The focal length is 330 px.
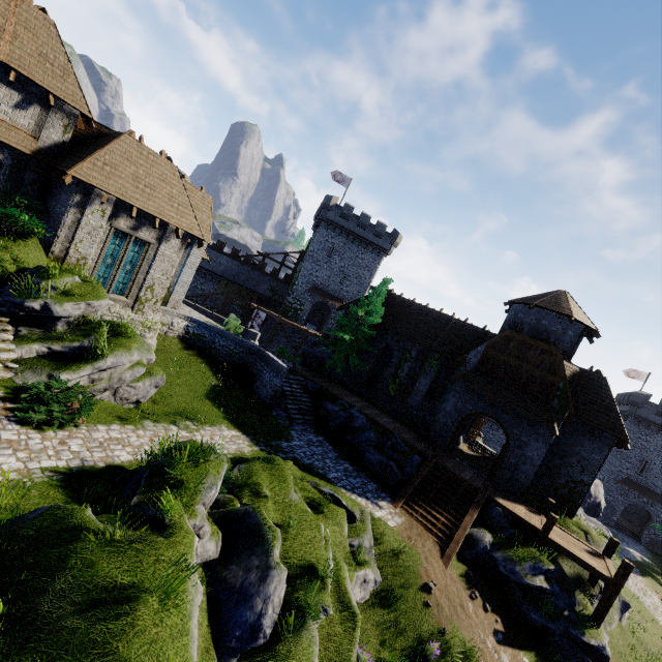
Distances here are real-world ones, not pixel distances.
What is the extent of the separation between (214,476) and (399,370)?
19.9m

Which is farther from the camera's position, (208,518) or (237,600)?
(208,518)

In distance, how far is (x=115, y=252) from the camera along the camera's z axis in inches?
697

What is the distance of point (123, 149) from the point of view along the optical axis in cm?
1689

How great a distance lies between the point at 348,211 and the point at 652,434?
158 ft

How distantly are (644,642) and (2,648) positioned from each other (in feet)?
96.6

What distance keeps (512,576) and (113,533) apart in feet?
53.0

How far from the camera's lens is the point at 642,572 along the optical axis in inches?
1197

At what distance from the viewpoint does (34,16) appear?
49.7 ft

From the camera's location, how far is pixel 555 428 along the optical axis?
18.2 meters

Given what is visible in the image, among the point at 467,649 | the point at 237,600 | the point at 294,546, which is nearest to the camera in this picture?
the point at 237,600

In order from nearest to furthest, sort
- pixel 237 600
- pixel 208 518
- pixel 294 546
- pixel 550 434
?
pixel 237 600, pixel 208 518, pixel 294 546, pixel 550 434

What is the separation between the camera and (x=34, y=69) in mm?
14812

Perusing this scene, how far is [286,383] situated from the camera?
73.0 ft

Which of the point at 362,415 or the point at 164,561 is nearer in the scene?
the point at 164,561

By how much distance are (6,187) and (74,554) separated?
16.9m

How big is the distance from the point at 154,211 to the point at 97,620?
17843 millimetres

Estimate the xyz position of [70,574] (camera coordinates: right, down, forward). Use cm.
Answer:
(-433, 405, 550)

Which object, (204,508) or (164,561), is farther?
(204,508)

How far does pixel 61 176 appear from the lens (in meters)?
15.6

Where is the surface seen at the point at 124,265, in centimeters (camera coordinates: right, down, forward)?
(-1140, -363, 1828)

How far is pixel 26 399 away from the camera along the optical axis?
1019cm

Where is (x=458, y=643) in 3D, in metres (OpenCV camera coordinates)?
(4.32, 10.58, 11.20)
